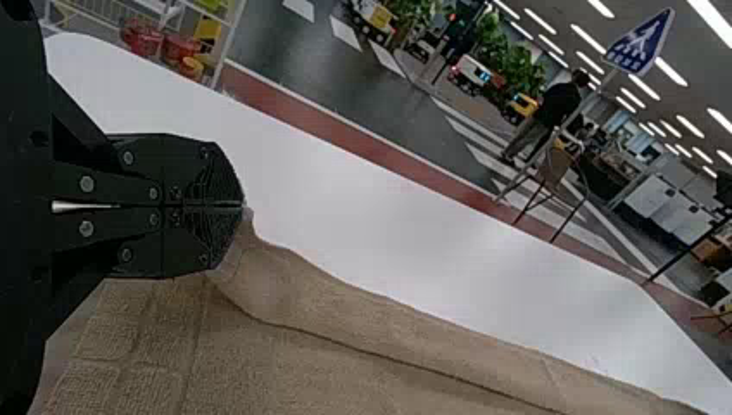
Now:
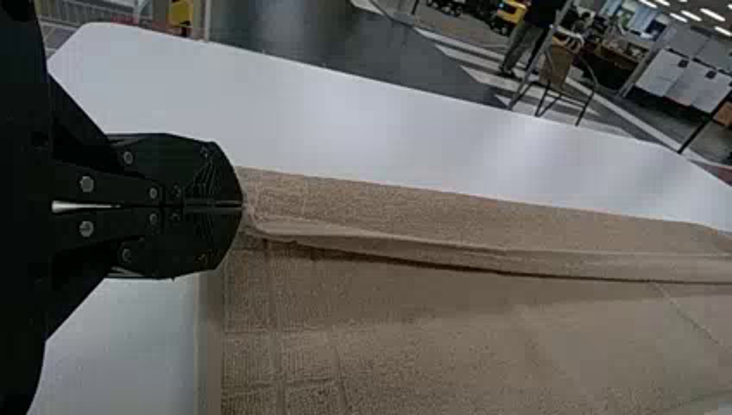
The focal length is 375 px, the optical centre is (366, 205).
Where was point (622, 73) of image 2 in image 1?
[613, 187]
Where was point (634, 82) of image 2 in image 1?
[623, 198]
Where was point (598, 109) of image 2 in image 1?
[586, 216]
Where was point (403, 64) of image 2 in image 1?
[411, 128]
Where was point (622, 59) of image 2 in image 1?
[615, 174]
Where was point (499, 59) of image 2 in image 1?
[503, 145]
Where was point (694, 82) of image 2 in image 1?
[678, 212]
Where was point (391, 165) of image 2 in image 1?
[337, 266]
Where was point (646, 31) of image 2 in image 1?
[641, 154]
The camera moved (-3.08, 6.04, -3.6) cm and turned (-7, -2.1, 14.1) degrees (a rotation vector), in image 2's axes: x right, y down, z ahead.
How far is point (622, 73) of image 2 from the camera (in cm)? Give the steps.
In image 1: (613, 187)
Lens distortion: small
Corrected for the turn = (613, 187) rotated by (7, 2.1, -14.1) degrees = (621, 75)
Disparity in y = 75 - 73 = 2 px, too small to triangulate
Estimated depth ≈ 783.6 cm
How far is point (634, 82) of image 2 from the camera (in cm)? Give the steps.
In image 1: (623, 198)
Lens distortion: small
Corrected for the turn = (623, 198) rotated by (7, 2.1, -14.1) degrees = (633, 84)
Disparity in y = 84 - 82 = 2 px, too small to triangulate
Estimated depth ≈ 759.1 cm
